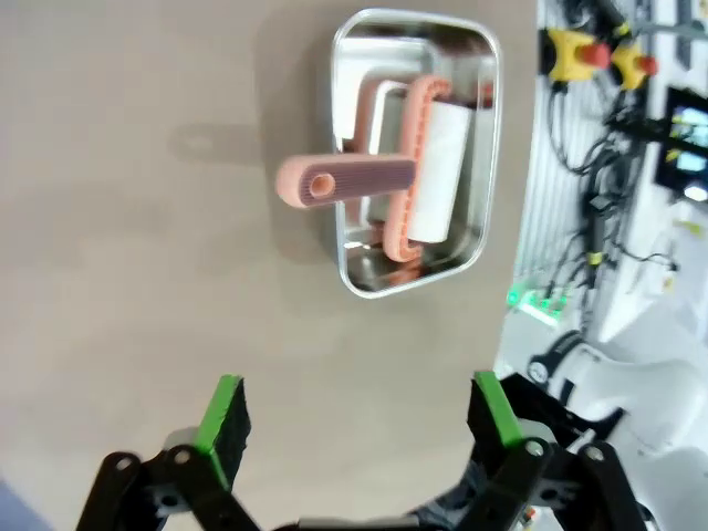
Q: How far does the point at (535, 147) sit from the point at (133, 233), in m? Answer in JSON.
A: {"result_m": 0.588}
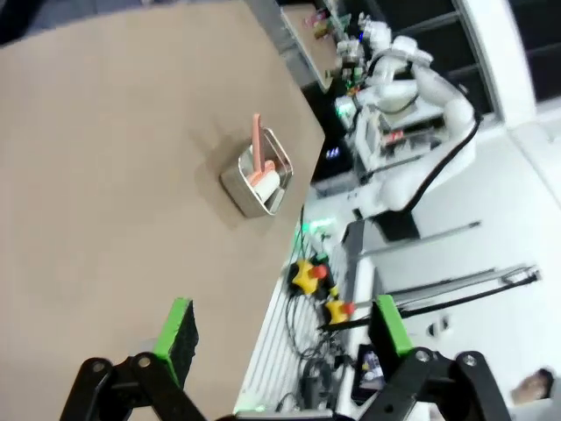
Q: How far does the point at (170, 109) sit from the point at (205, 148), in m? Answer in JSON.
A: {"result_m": 0.096}
